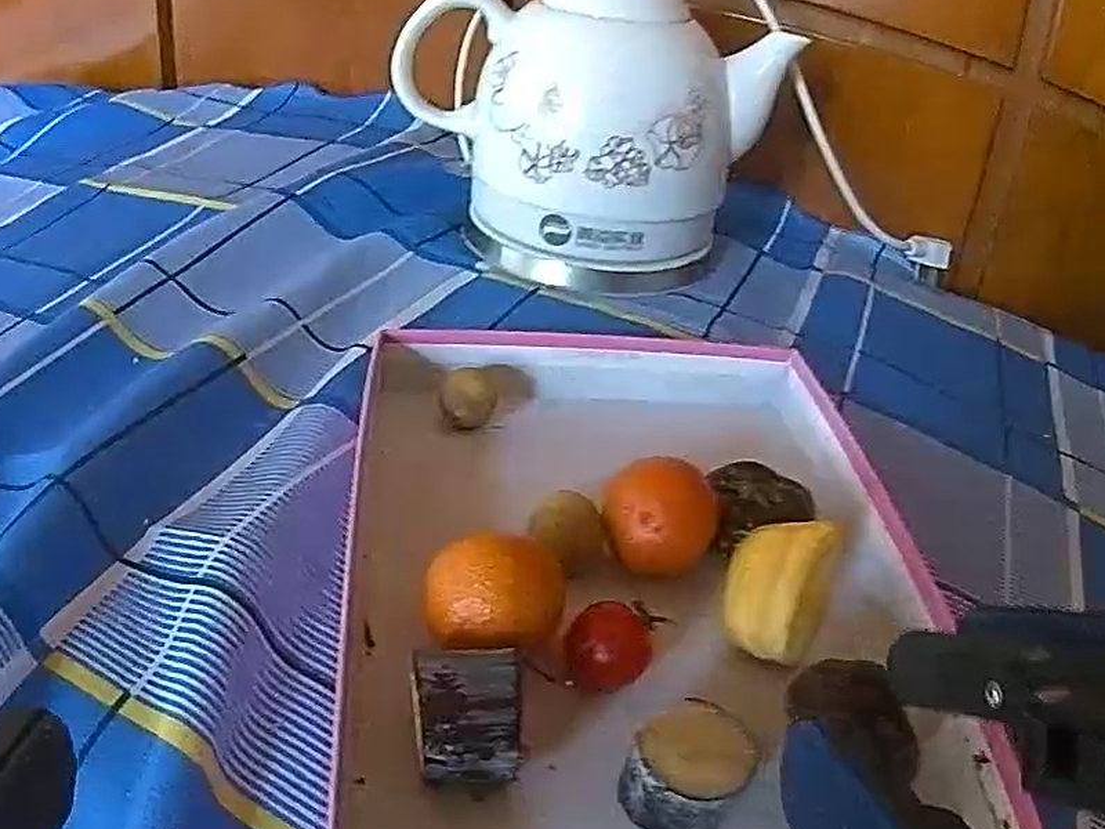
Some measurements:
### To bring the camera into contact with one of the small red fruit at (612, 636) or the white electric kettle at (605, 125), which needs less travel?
The small red fruit

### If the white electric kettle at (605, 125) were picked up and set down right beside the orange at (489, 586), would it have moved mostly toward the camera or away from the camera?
Toward the camera

